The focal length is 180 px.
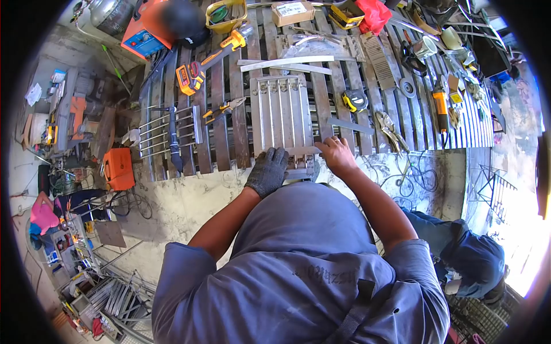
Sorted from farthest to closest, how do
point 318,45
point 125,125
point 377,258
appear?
1. point 125,125
2. point 318,45
3. point 377,258

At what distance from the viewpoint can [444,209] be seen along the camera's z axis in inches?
57.49

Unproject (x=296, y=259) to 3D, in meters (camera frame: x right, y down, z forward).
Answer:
(0.026, 0.134, 0.262)

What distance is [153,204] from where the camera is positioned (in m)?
1.581

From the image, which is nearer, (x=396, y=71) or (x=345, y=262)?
(x=345, y=262)

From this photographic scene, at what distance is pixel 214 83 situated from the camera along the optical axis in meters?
0.575

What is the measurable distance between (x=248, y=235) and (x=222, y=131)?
1.303ft

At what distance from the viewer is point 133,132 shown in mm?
1223

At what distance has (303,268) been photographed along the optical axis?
9.69 inches

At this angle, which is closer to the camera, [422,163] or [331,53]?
[331,53]

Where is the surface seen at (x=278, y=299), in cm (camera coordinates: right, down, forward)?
(-0.2, 15.7, 18.4)

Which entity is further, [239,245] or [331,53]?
[331,53]

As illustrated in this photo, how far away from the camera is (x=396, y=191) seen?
151.8 cm

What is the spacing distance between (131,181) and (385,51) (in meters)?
2.347

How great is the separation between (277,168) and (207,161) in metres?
0.285

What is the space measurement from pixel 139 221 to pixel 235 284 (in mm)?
2256

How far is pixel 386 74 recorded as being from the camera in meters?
0.541

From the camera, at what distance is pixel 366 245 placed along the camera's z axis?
12.20 inches

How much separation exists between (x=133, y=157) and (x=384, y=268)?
2461mm

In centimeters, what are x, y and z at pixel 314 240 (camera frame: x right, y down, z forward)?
(6.2, 11.5, 29.5)

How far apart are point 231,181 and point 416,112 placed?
144.6 cm

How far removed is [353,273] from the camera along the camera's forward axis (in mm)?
214

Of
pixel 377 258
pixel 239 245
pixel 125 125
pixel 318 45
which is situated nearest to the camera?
pixel 377 258
